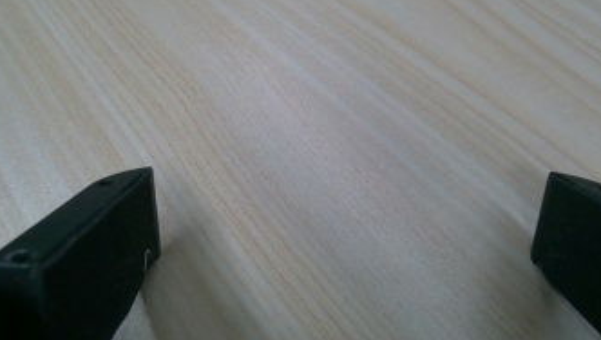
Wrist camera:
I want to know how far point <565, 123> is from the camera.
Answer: 11.3 cm
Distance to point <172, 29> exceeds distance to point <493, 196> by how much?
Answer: 2.7 cm
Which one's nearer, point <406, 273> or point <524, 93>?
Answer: point <406, 273>
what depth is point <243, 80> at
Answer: 12.1 cm
